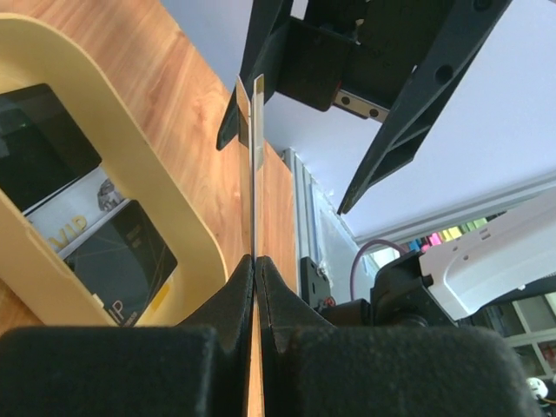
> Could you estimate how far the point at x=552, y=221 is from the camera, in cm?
31.3
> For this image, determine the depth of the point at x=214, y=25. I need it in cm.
46.3
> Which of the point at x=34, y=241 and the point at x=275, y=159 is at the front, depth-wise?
point at x=34, y=241
